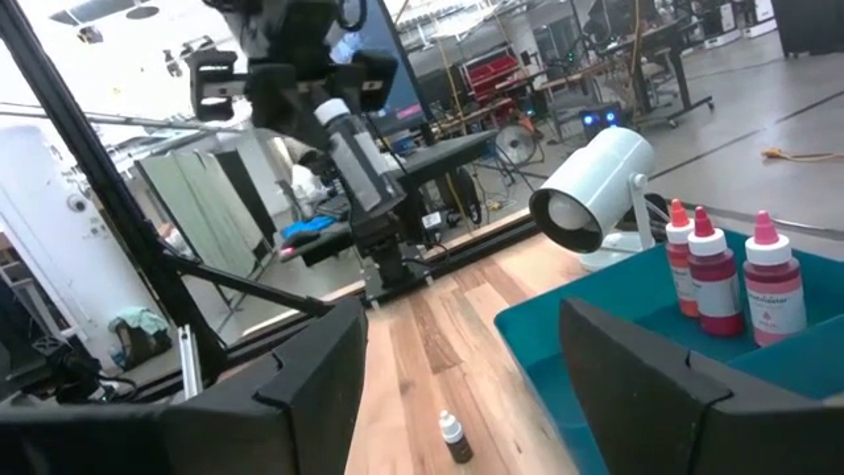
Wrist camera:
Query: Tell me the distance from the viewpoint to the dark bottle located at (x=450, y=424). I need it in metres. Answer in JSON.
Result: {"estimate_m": 0.363}
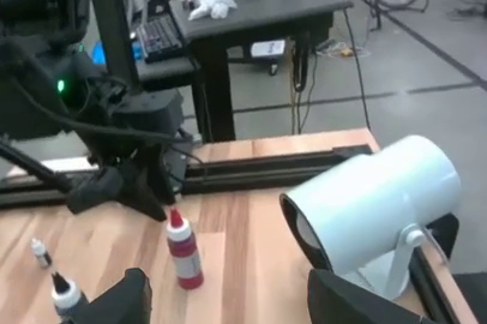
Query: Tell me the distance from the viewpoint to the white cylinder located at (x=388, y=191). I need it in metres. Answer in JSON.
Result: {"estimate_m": 0.368}
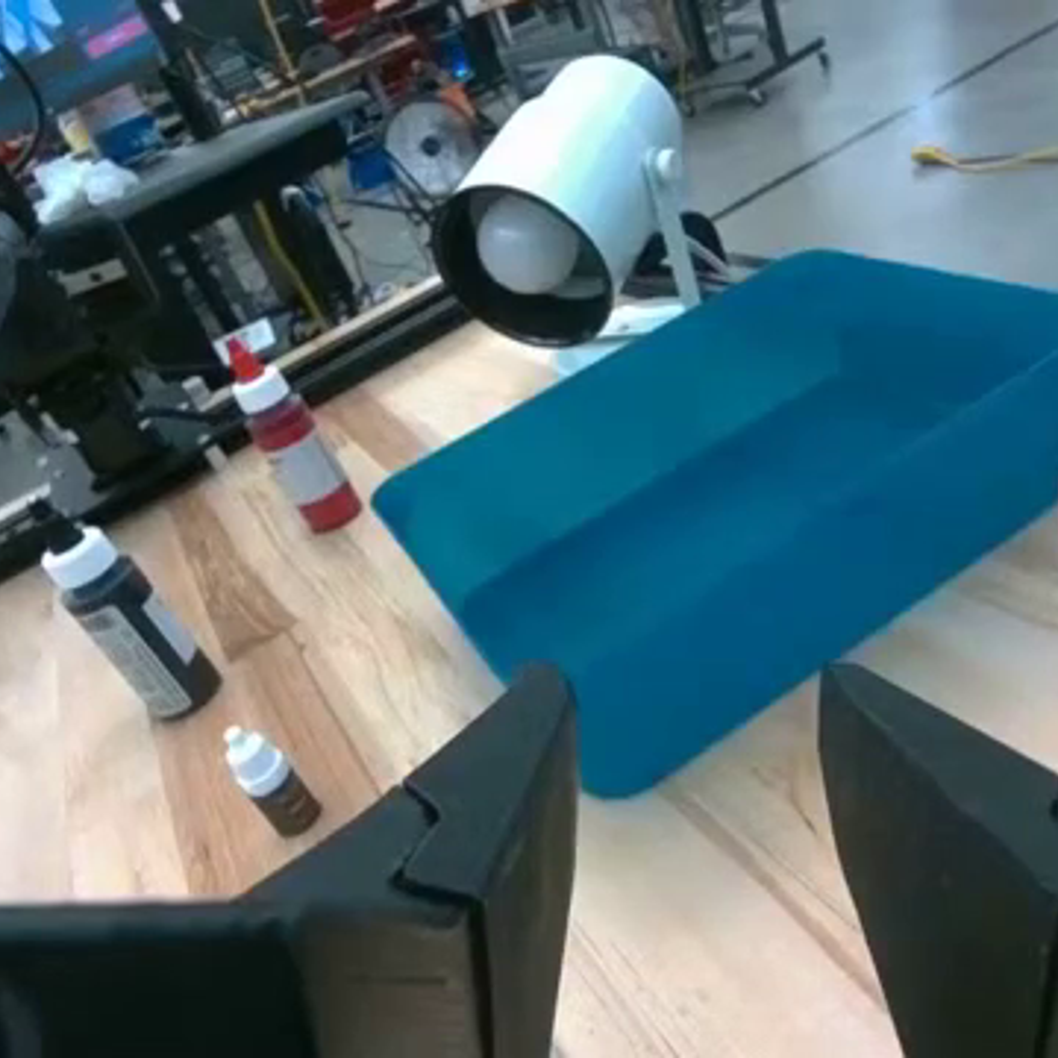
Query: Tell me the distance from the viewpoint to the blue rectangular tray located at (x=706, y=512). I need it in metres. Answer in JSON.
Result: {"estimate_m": 0.443}
